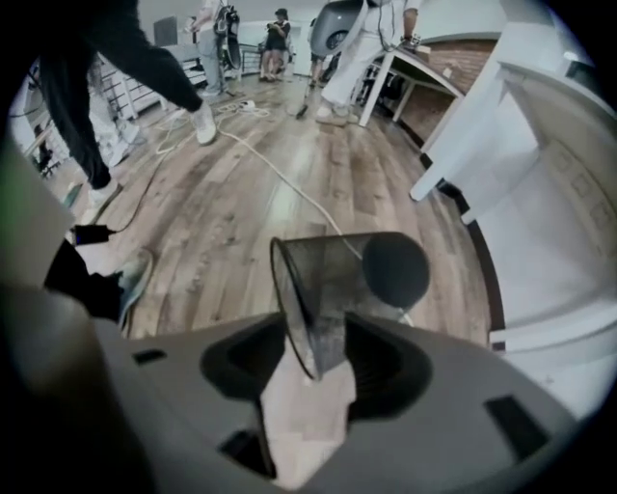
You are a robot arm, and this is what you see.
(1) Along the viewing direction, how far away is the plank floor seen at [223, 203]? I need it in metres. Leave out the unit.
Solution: 0.420
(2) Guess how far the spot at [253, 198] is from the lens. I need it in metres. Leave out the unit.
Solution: 0.451
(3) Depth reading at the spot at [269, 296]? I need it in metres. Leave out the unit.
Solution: 0.329
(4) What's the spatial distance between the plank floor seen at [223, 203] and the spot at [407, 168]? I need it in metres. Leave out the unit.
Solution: 1.098
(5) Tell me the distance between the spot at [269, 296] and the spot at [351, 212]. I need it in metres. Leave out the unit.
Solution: 0.386
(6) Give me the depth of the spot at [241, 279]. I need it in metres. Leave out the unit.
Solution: 0.333
